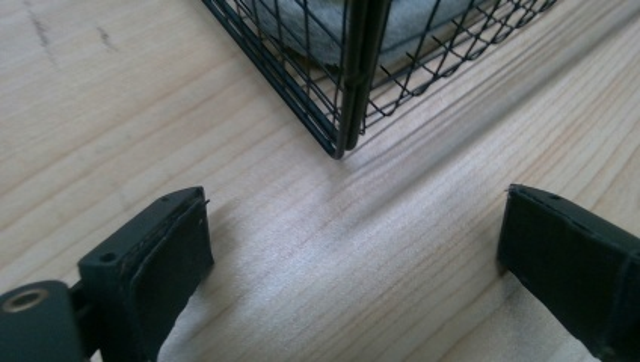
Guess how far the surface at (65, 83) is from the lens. Somewhere near 12.7 cm.
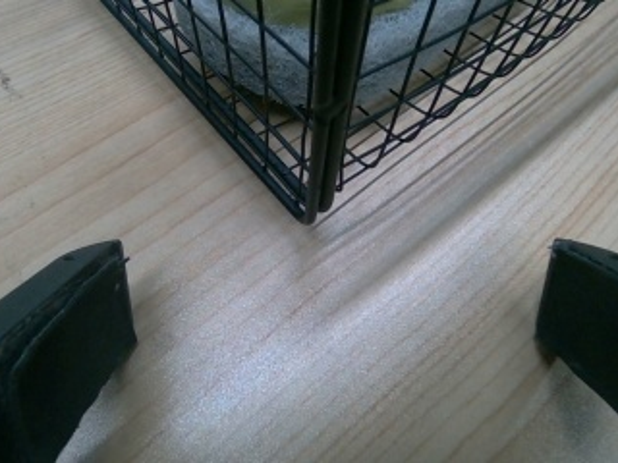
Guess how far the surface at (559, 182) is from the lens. Somewhere near 12.1 cm.
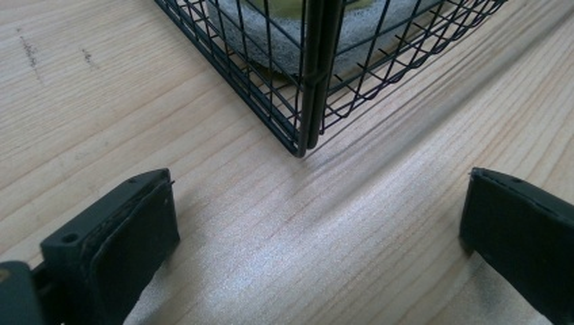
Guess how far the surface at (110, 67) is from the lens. Somewhere near 13.3 cm.
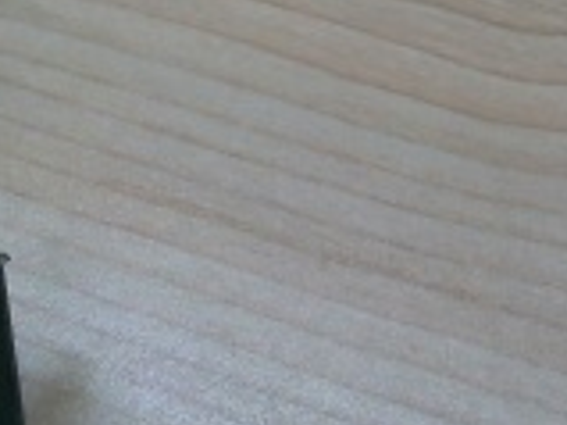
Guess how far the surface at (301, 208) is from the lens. Somewhere near 10.9 cm.
